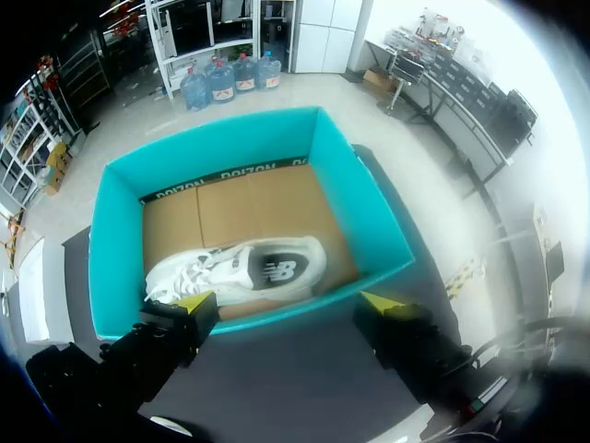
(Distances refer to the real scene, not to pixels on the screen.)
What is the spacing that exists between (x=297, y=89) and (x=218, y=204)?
220.5 cm

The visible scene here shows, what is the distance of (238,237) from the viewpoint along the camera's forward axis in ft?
1.134

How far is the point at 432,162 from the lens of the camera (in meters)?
1.613

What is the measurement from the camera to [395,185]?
1.427 m

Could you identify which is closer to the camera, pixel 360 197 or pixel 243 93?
pixel 360 197

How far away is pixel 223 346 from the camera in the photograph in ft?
0.875

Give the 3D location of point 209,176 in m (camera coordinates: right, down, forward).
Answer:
(-0.161, -0.096, 0.367)

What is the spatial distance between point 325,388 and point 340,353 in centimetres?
7.4

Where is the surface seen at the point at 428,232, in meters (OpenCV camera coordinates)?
(1.119, 0.068, 1.275)

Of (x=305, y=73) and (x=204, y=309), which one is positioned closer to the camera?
(x=204, y=309)

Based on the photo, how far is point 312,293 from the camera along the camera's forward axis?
31.1 centimetres

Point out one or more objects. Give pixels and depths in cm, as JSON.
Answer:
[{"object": "dark insole", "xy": [280, 269], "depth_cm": 27.7}]

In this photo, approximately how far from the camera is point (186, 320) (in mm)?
69

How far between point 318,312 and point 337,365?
0.355ft

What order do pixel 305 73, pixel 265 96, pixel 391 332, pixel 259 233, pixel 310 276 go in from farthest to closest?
pixel 305 73, pixel 265 96, pixel 259 233, pixel 310 276, pixel 391 332

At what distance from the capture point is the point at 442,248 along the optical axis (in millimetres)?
1222

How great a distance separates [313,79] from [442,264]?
101.13 inches

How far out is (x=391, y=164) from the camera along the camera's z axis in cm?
151.8
